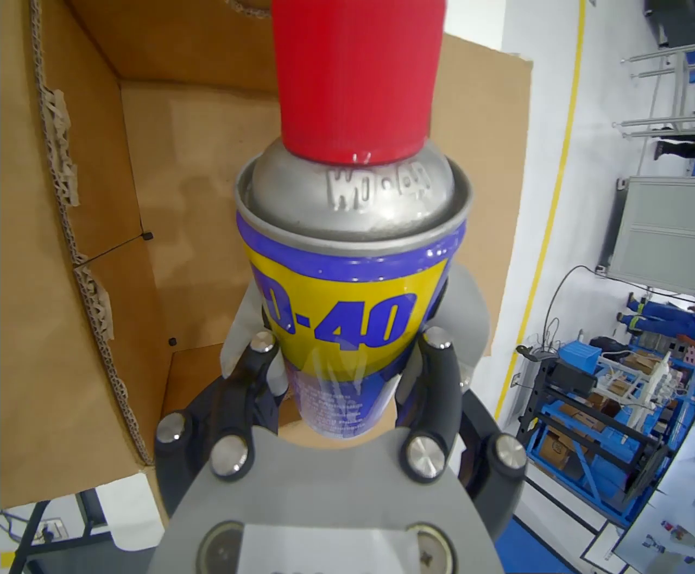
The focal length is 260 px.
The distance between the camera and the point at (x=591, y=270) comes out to 239.0 cm.
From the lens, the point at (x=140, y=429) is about 17.2 cm away.
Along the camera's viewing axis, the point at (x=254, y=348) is 9.2 cm out.
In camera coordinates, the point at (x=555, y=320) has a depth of 226.7 cm.
